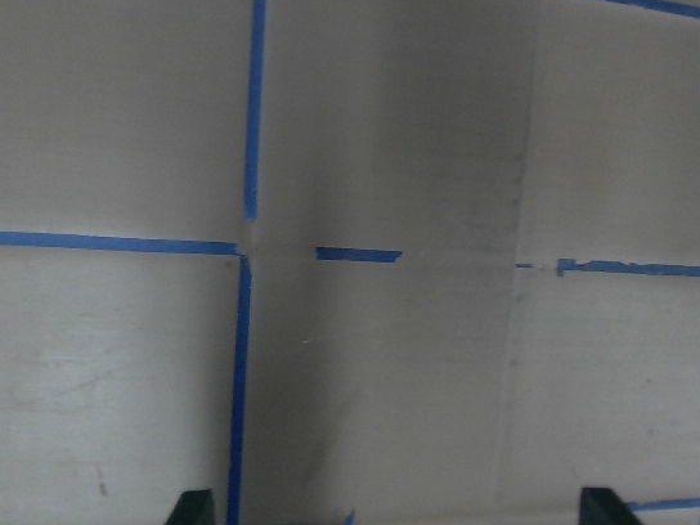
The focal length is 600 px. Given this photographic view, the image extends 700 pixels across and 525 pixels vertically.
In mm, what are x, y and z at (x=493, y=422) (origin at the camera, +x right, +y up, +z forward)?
(131, -147, 539)

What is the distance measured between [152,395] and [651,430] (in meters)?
0.473

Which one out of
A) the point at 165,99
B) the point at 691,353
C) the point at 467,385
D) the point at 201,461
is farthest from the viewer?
the point at 691,353

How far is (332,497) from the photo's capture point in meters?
0.509

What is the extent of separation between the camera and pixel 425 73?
49.5cm

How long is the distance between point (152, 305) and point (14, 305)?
96 mm

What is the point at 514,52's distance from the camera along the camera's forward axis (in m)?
0.512

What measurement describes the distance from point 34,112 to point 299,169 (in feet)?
0.638

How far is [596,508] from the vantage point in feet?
0.436

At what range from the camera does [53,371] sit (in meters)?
0.448

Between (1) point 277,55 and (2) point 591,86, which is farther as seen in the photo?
(2) point 591,86

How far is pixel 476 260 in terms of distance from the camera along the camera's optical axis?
0.521m

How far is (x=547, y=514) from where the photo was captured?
56.3cm

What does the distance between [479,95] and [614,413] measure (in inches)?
12.94

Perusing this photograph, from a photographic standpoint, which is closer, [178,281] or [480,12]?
[178,281]

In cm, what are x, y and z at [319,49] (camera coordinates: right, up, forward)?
(-2.4, 16.8, 47.3)

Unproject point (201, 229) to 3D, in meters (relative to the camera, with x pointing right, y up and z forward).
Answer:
(-0.115, 0.025, 0.464)

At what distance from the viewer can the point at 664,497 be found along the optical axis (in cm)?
59.4

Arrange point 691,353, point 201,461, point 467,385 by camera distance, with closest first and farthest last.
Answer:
1. point 201,461
2. point 467,385
3. point 691,353

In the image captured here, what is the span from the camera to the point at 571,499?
56.7cm

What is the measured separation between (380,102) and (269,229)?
13.7 cm

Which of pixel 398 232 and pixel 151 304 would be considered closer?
pixel 151 304

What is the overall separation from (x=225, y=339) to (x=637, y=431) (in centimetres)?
40.9
